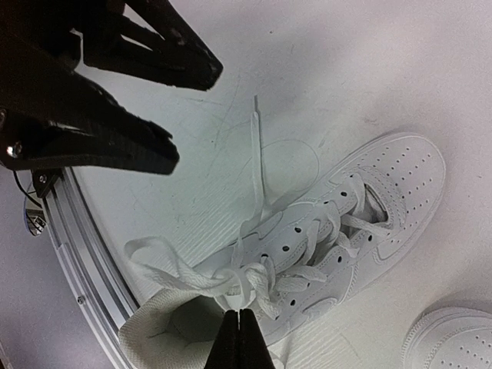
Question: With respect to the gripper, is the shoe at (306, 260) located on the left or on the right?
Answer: right

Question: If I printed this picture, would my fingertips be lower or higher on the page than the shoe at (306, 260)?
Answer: lower

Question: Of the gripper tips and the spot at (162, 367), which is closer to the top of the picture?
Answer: the gripper tips

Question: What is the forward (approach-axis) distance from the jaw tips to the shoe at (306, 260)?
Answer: 4.7 centimetres

